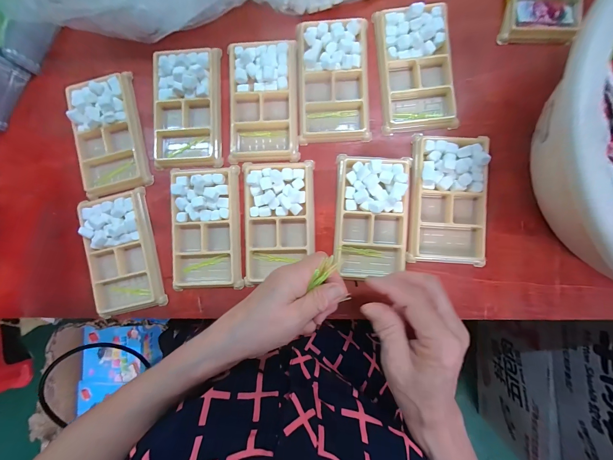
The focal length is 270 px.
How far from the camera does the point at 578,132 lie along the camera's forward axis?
174 millimetres

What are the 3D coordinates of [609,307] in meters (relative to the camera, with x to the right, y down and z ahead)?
(0.310, 0.079, 0.272)

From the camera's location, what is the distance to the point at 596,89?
0.570ft

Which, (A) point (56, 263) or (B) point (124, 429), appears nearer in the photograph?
(B) point (124, 429)

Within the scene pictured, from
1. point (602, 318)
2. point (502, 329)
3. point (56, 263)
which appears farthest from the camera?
point (502, 329)

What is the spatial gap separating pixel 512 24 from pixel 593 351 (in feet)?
2.057

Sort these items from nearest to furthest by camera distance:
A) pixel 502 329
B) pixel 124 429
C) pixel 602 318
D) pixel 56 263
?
pixel 124 429, pixel 602 318, pixel 56 263, pixel 502 329

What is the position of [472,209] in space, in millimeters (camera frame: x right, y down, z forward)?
(180, -22, 288)

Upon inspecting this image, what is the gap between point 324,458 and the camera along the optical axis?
0.564 feet

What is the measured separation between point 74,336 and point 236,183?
29.42 inches

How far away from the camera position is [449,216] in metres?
0.279

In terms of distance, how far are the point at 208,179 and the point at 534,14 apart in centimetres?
38.7

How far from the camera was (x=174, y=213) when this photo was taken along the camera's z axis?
11.72 inches

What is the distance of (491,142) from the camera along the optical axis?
28.7 centimetres

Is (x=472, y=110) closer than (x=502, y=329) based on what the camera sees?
Yes

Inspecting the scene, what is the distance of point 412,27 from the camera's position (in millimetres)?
285

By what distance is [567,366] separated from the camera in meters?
0.591

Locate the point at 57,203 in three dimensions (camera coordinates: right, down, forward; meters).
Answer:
(-0.292, -0.031, 0.311)

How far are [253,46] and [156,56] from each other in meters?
0.111

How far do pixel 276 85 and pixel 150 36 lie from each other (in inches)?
5.68

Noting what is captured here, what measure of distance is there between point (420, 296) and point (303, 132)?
0.205 m

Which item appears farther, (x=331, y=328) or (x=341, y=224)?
(x=331, y=328)

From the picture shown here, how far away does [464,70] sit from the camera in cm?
30.1
